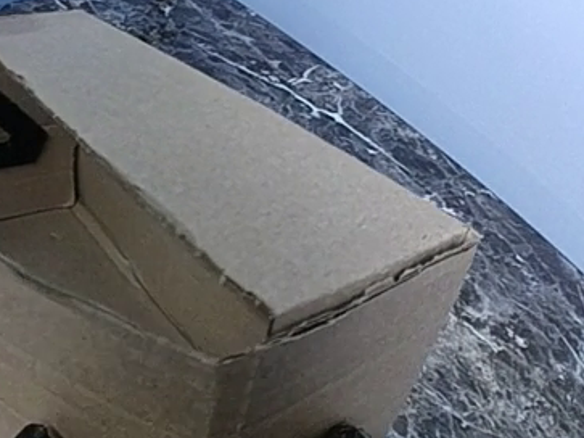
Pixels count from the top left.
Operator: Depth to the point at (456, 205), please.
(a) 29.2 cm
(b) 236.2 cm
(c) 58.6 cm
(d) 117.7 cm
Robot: (c)
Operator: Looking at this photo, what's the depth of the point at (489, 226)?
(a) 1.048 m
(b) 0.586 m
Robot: (b)
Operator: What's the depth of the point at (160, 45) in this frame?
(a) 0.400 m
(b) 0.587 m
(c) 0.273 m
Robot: (b)
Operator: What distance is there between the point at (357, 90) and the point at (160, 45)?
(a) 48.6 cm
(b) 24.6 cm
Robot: (b)
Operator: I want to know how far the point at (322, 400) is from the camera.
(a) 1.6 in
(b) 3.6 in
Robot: (b)
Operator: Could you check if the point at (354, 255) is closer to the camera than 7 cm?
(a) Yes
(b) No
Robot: (b)
